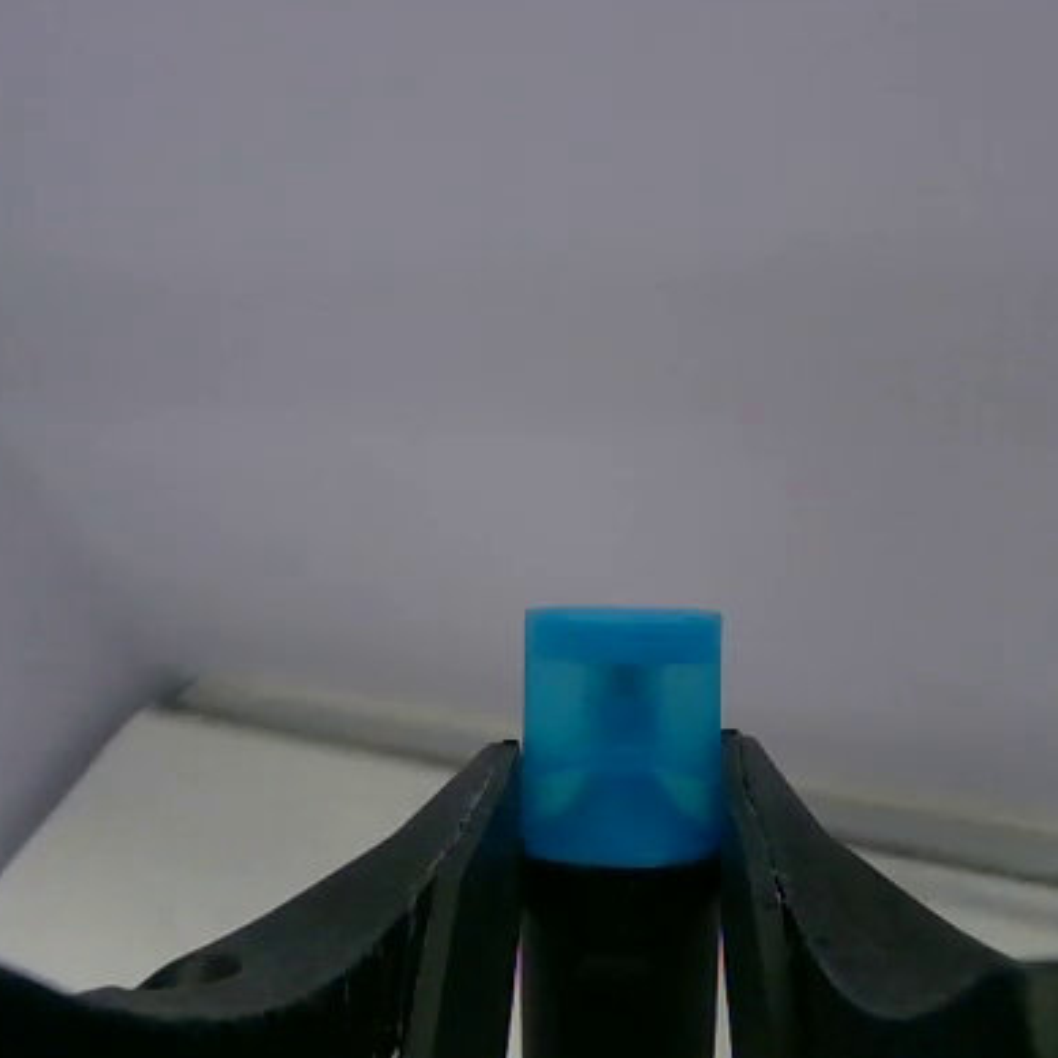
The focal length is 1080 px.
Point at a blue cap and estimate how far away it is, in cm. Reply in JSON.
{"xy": [621, 686], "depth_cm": 12.0}
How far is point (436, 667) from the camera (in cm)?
60.2
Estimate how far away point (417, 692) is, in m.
0.626
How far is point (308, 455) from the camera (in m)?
0.512
